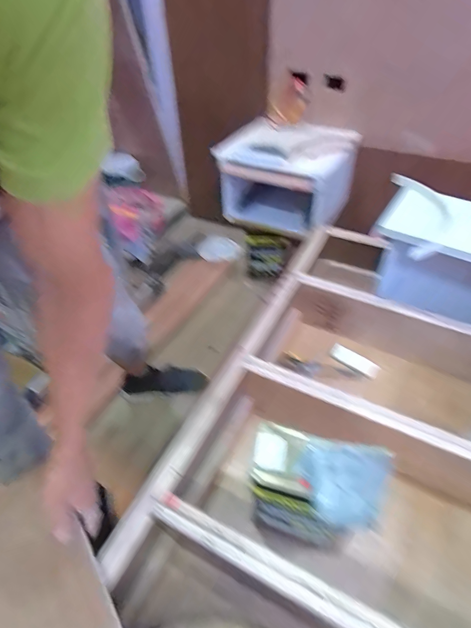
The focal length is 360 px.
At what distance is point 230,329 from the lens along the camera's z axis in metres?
1.40

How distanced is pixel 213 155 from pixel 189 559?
42.91 inches

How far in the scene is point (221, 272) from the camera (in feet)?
5.42

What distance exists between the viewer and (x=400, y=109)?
1543 mm

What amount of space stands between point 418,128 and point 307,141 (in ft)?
2.08

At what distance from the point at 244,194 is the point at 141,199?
52.2 centimetres

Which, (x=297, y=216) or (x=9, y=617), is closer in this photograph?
(x=9, y=617)

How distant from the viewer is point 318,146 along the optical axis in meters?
1.23

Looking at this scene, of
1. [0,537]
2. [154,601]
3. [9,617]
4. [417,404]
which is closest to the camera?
[9,617]

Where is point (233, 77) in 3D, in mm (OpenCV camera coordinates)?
(-9, -959, 1428)

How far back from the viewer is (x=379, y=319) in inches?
35.41

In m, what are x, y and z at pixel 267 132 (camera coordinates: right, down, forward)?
(0.122, -0.677, 1.315)

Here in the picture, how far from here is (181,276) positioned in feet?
5.36

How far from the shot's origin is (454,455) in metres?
0.62

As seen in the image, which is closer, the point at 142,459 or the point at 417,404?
the point at 417,404

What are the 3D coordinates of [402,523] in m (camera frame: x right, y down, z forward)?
(0.315, 0.391, 0.685)

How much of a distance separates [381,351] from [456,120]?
3.782 ft

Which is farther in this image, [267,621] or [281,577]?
[267,621]

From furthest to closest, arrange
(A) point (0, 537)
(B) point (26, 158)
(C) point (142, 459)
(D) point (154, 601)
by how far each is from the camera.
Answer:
(C) point (142, 459) → (D) point (154, 601) → (A) point (0, 537) → (B) point (26, 158)

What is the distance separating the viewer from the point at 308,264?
115.3cm

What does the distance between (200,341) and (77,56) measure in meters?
1.18

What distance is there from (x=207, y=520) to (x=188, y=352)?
2.433 ft

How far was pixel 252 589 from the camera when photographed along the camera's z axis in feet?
2.04
